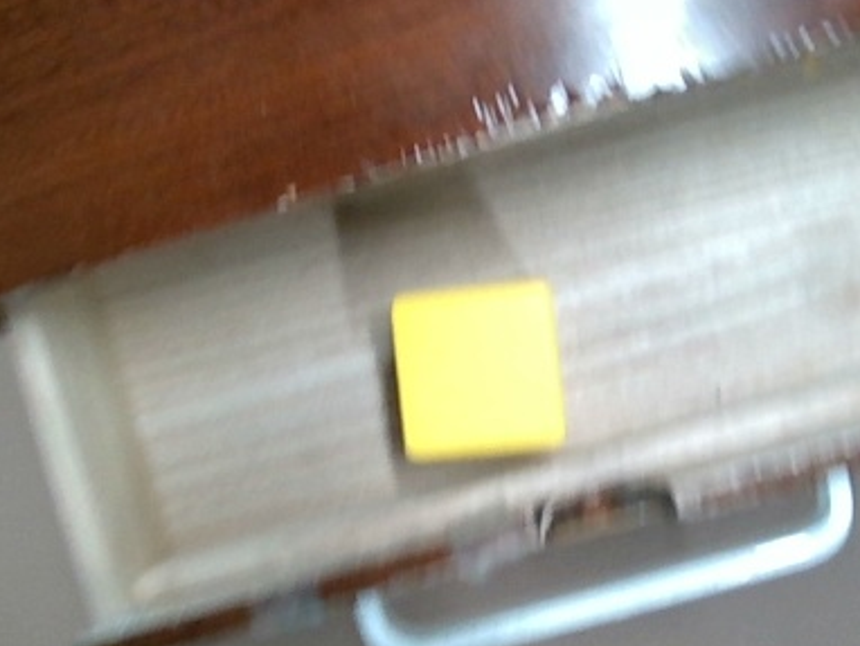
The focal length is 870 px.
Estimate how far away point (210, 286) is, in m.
0.315
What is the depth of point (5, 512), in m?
0.441
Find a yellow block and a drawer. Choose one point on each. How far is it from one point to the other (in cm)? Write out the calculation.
Yellow block: pixel (476, 347), depth: about 26.6 cm
Drawer: pixel (816, 259), depth: about 31.0 cm
Difference in the image plane: about 12.6 cm
Depth difference = 31.0 - 26.6 = 4.4 cm
Total distance = sqrt(difference in the image plane^2 + depth difference^2) = sqrt(12.6^2 + 4.4^2) = 13.3 cm
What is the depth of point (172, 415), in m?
0.318
